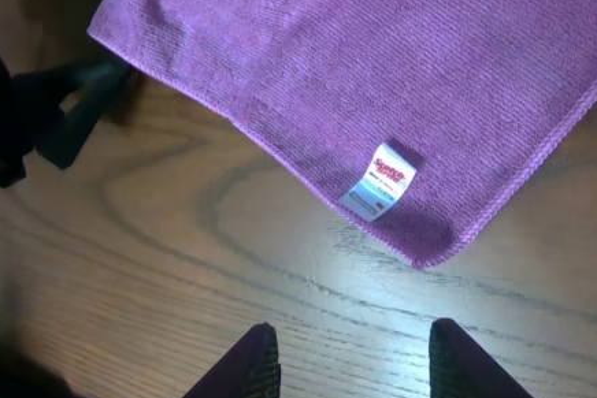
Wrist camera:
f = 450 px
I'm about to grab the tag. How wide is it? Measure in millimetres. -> 20
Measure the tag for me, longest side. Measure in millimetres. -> 33
